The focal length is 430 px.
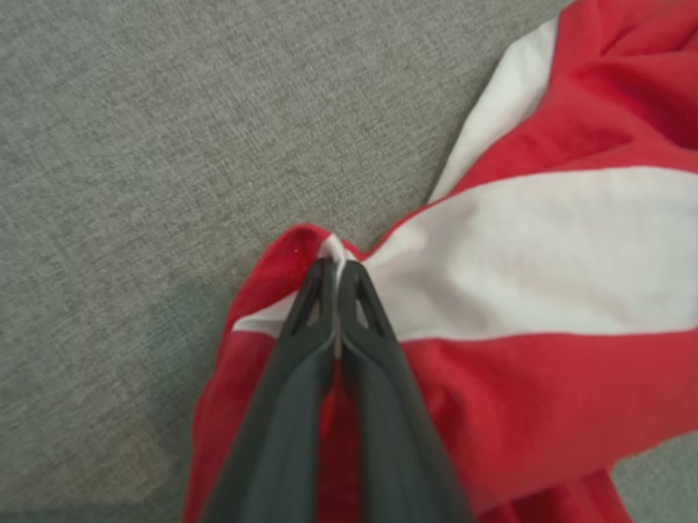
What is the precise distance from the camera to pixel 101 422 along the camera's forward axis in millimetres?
88

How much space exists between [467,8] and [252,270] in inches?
3.93

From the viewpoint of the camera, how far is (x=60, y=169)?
8.7 cm

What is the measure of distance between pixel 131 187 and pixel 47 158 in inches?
0.72

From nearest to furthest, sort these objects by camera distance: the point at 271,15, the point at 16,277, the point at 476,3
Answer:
the point at 16,277
the point at 271,15
the point at 476,3

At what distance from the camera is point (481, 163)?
11.8 cm

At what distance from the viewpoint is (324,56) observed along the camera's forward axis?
4.28 inches

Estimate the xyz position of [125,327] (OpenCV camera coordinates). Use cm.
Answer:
(-4.9, 1.4, 9.0)

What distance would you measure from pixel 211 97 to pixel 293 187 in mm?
29

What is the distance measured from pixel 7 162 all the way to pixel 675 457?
20.2cm

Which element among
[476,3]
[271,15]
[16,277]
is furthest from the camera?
[476,3]

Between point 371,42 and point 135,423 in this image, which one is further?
point 371,42

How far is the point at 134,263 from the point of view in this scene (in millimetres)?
91

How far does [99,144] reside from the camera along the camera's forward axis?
3.53 inches

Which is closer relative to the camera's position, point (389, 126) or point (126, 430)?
point (126, 430)

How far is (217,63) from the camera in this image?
99mm

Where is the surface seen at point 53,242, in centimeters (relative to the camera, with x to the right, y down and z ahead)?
(-6.3, -0.4, 8.6)

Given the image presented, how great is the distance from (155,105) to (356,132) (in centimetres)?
5.0

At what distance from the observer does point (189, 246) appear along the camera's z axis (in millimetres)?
95

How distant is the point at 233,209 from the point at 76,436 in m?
0.059

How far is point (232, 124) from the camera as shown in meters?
0.100

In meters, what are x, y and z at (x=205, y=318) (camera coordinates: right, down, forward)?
(-0.033, 0.013, 0.095)

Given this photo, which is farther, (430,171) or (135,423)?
(430,171)
